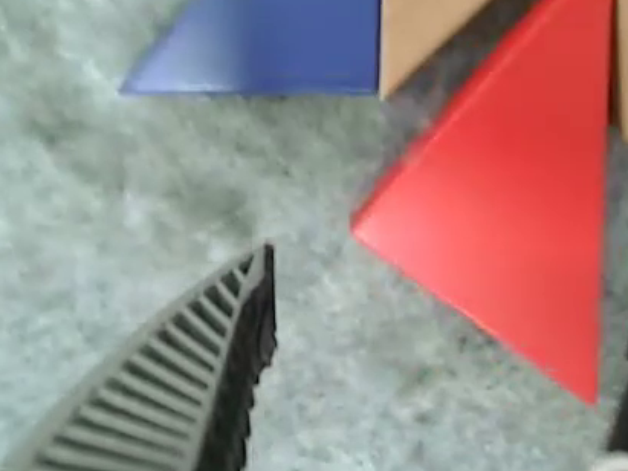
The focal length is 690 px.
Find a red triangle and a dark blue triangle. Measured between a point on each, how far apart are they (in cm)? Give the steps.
Red triangle: at (491, 210), depth: about 12.1 cm
Dark blue triangle: at (283, 22), depth: about 11.1 cm
Difference across the image: about 4.7 cm
Depth difference = 12.1 - 11.1 = 1.0 cm
Total distance = sqrt(difference across the image^2 + depth difference^2) = sqrt(4.7^2 + 1.0^2) = 4.8 cm
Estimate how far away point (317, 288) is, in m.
0.14
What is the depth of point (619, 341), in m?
0.14
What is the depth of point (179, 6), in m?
0.12
